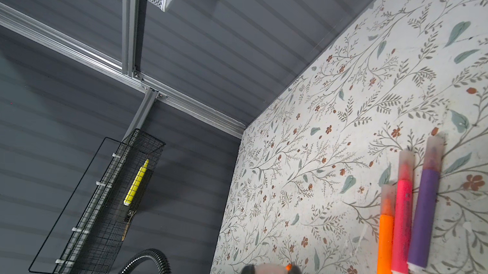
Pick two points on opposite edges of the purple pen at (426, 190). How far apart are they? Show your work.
Actual size ≈ 13.6 cm
Opposite edges: (415, 272), (435, 135)
Size in the image = √((435 − 415)² + (272 − 135)²) = 138 px
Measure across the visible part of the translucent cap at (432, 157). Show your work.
Actual size ≈ 3.7 cm
Opposite edges: (431, 169), (436, 136)
Size in the image = √((436 − 431)² + (169 − 136)²) = 33 px
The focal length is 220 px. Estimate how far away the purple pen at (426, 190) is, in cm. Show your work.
Depth = focal length × actual size / size in the image = 220 × 13.6 / 138 = 21.7 cm
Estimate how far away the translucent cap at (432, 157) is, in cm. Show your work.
Depth = focal length × actual size / size in the image = 220 × 3.7 / 33 = 24.7 cm
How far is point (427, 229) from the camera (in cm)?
21.4
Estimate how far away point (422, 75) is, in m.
0.288
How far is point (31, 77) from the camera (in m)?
0.643
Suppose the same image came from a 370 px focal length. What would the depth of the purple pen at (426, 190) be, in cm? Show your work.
Depth = focal length × actual size / size in the image = 370 × 13.6 / 138 = 36.5 cm
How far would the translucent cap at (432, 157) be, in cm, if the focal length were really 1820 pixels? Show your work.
Depth = focal length × actual size / size in the image = 1820 × 3.7 / 33 = 204.1 cm
